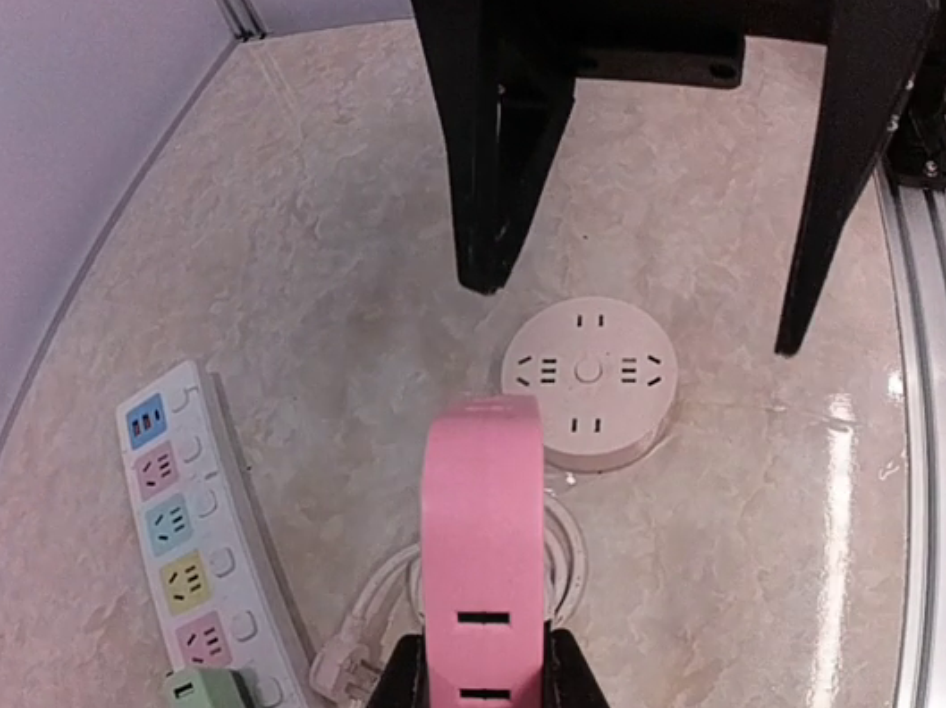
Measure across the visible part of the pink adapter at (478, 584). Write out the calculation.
Physical span ≈ 1.6 cm
Edge pixels: (422, 584), (542, 584)
Apparent span = 542 - 422 = 120 px
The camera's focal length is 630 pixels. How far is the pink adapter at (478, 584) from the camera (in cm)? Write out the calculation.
Distance = focal length · physical span / apparent span = 630 · 1.6 / 120 = 8.4 cm
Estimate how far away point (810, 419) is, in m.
0.333
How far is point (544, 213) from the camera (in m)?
0.453
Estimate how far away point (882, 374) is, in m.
0.333
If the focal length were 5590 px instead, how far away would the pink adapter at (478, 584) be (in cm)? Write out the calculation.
Distance = focal length · physical span / apparent span = 5590 · 1.6 / 120 = 74.5 cm
